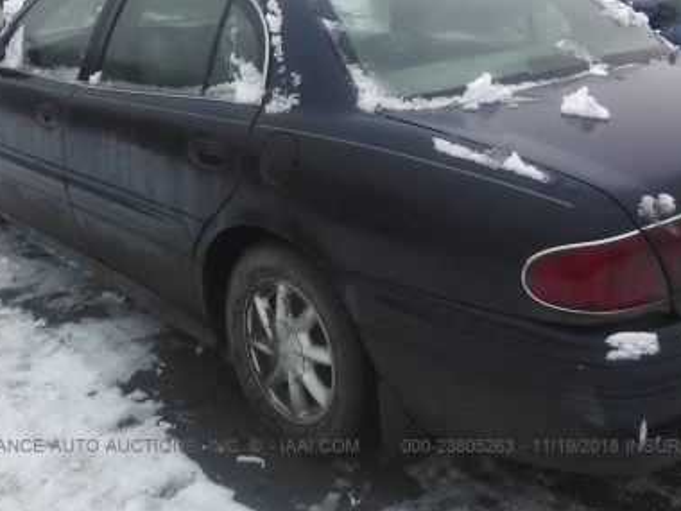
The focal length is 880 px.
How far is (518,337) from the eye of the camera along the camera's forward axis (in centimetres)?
216

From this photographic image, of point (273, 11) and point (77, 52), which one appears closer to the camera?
point (273, 11)

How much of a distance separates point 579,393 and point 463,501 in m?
0.81

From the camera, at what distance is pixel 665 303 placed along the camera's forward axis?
2.15 m

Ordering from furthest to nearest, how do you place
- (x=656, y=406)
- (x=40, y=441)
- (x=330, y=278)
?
(x=40, y=441) → (x=330, y=278) → (x=656, y=406)

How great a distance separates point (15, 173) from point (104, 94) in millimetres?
976

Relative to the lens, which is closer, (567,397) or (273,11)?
(567,397)

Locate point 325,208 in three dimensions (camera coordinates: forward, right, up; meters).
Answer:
(2.56, -0.04, 0.14)

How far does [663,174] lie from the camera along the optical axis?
2157 millimetres

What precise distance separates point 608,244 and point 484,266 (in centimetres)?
31

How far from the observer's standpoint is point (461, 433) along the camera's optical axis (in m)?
2.41

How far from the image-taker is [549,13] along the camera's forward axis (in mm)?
3270

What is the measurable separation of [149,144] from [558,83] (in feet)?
4.84

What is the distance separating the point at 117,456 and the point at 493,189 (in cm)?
163

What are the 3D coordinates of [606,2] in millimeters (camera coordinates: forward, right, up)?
(3570, 1099, 1044)

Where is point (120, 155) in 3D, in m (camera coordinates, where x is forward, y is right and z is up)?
(3.42, -0.84, 0.38)

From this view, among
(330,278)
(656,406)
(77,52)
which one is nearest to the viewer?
(656,406)

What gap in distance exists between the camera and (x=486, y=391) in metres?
2.26

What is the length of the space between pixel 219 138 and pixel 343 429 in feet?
3.36

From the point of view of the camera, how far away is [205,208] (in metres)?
3.01

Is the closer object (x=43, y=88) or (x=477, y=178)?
(x=477, y=178)

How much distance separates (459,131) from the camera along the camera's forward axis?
94.1 inches

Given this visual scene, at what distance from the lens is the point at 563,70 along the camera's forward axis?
2.96 metres
